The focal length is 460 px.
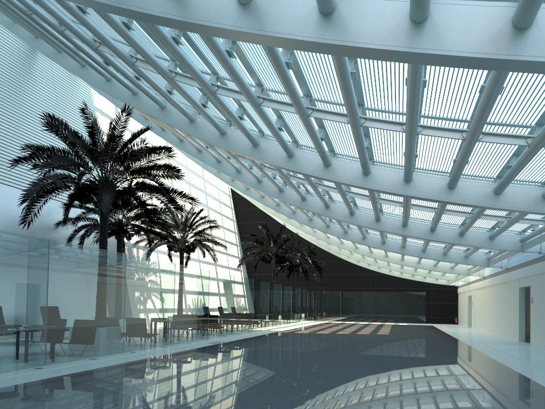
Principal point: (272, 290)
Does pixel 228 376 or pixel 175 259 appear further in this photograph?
pixel 175 259

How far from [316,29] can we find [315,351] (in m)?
10.3

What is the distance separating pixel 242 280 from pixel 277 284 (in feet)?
20.6

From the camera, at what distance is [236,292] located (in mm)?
20888

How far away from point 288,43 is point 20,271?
6.80 meters

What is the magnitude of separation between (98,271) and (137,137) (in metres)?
4.90

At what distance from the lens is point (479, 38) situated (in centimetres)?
450

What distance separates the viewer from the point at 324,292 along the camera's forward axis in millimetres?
40802

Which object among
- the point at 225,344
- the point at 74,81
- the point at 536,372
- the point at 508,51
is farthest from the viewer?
the point at 74,81

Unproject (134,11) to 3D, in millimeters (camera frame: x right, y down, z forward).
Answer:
(-1647, -3344, 5556)

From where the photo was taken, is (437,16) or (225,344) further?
(225,344)

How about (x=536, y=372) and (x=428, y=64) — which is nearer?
(x=428, y=64)

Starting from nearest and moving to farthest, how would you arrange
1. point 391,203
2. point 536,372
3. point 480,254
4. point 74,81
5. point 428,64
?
1. point 428,64
2. point 536,372
3. point 391,203
4. point 480,254
5. point 74,81

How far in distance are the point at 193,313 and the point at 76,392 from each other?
9.58m

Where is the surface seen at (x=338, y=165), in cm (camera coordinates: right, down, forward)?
(156, -298, 1103)

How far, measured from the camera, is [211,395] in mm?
7033

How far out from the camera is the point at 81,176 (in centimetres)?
1416

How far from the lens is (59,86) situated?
22011 millimetres

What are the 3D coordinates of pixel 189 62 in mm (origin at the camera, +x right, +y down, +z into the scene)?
(-1379, -3810, 7729)

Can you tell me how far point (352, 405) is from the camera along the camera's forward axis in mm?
6535

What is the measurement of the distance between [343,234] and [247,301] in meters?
5.85

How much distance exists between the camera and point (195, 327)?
55.1 ft

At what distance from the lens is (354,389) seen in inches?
309
